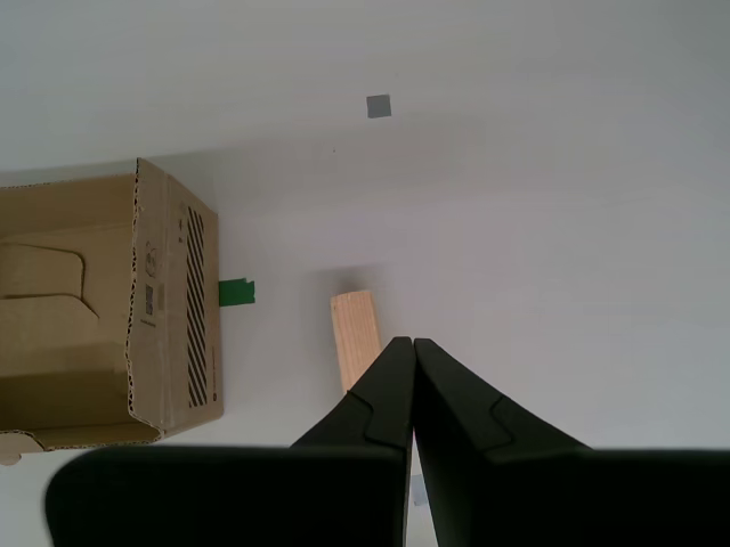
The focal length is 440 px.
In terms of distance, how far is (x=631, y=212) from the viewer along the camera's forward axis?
440mm

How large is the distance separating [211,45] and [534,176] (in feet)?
1.245

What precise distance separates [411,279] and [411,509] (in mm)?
210

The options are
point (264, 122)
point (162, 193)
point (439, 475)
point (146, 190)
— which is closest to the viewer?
point (439, 475)

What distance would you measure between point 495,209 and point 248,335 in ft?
0.901

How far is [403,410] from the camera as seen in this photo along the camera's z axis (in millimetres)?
68

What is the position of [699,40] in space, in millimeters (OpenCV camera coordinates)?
(343, -250, 467)

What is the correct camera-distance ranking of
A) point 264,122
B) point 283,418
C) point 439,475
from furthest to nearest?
point 264,122, point 283,418, point 439,475

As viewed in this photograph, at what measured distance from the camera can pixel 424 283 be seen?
1.429 ft

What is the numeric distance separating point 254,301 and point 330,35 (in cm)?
30.1

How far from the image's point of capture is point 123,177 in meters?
0.366

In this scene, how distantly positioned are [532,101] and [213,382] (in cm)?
42.2

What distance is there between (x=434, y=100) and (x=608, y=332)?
0.291m

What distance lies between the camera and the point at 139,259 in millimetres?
271

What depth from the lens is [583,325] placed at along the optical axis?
1.389 ft

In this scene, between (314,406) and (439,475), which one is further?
(314,406)

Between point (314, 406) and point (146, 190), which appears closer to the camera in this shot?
point (146, 190)

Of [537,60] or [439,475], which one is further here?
[537,60]

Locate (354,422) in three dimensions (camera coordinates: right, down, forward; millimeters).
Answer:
(-3, 21, 64)

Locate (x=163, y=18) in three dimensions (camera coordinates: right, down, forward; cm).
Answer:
(-24.0, -29.3, 49.8)

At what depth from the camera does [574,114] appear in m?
0.459

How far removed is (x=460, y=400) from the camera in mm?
72

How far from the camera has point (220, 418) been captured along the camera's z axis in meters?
0.417
